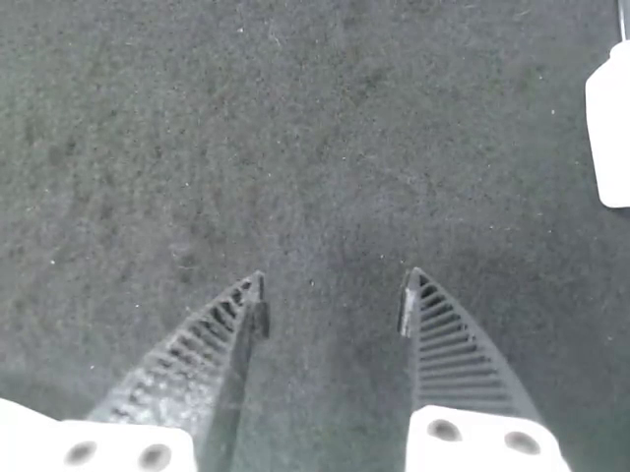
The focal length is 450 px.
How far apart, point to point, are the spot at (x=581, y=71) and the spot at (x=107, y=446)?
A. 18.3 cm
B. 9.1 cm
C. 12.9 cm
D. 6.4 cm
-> A. 18.3 cm
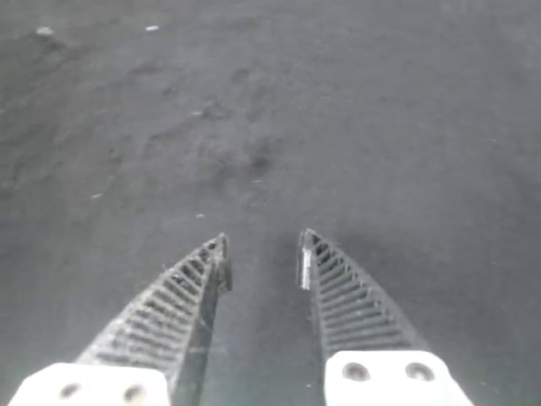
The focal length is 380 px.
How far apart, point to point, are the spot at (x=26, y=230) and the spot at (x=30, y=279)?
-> 1.9 cm
